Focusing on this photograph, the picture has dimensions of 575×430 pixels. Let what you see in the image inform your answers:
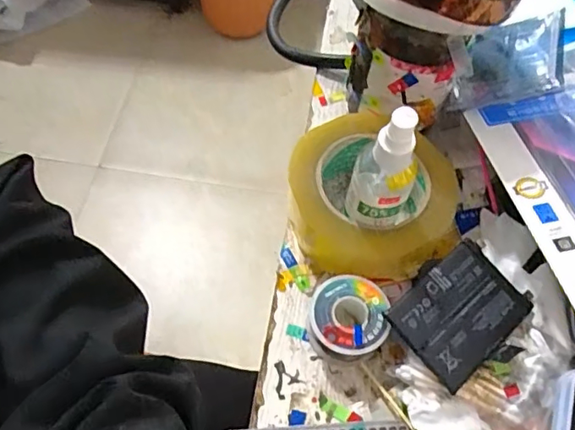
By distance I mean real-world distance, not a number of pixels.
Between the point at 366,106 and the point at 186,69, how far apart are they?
109.6 centimetres

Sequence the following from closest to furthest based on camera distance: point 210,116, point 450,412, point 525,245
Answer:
point 450,412 → point 525,245 → point 210,116

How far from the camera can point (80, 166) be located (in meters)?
1.278

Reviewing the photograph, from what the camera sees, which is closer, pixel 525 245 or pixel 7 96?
pixel 525 245

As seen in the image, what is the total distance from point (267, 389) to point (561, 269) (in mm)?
199

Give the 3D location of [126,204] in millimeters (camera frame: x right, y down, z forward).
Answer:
(-381, -26, 1287)

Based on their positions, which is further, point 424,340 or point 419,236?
point 419,236

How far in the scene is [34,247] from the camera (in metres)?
0.300

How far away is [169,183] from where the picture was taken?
4.297ft

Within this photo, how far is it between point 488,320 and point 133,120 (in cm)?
119.8

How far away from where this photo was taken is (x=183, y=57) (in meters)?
1.441

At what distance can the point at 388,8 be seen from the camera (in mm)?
359

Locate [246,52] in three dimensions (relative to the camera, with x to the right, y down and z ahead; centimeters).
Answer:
(-10.9, -43.1, 144.5)

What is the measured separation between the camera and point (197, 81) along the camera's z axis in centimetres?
141.6

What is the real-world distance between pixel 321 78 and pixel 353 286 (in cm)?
22.0

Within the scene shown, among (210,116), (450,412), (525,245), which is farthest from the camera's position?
(210,116)

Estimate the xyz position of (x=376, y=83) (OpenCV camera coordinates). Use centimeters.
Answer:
(6.7, -10.0, 41.0)

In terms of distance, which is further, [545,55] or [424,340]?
[545,55]

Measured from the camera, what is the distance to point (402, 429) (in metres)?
0.345

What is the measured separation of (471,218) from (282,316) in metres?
0.164

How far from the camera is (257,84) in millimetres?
1397

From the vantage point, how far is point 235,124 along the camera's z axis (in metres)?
1.335

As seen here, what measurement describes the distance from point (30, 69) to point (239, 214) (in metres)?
0.681
